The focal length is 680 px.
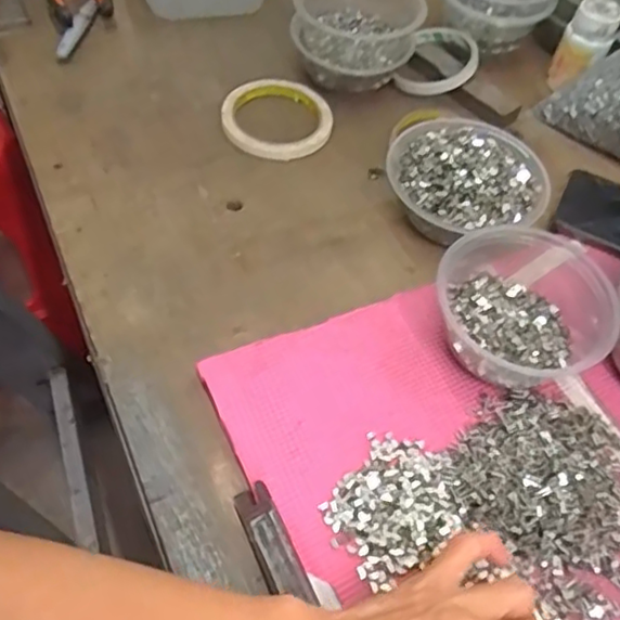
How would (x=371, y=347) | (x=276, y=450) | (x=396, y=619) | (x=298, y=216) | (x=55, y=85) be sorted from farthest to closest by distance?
(x=55, y=85) > (x=298, y=216) > (x=371, y=347) > (x=276, y=450) > (x=396, y=619)

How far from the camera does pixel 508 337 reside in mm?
459

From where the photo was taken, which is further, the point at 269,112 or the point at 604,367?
the point at 269,112

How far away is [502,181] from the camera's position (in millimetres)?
510

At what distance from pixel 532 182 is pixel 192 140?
280 mm

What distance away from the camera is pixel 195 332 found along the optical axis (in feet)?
1.583

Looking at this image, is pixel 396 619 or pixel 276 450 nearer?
pixel 396 619

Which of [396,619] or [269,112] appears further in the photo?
[269,112]

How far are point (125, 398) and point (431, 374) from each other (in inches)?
8.08

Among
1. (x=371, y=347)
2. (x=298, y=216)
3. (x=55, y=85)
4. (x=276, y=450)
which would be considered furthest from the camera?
(x=55, y=85)

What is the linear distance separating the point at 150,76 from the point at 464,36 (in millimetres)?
303

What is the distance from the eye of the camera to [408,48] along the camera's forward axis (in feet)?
2.002

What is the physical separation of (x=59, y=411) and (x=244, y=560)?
70.6 cm

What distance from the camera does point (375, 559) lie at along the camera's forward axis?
388 mm

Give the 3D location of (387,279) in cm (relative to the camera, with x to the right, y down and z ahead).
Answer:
(5.9, -2.4, 52.3)

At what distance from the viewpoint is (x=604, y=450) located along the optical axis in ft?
1.441

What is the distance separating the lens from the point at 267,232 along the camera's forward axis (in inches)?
21.34

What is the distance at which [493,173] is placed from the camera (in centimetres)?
51.2

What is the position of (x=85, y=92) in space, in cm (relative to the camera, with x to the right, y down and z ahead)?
(-20.3, -19.6, 61.2)

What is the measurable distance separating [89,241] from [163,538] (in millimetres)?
236

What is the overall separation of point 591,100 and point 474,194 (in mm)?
198

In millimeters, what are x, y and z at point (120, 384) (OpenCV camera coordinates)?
(-126, 49, 453)

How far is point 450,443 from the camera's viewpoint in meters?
0.436
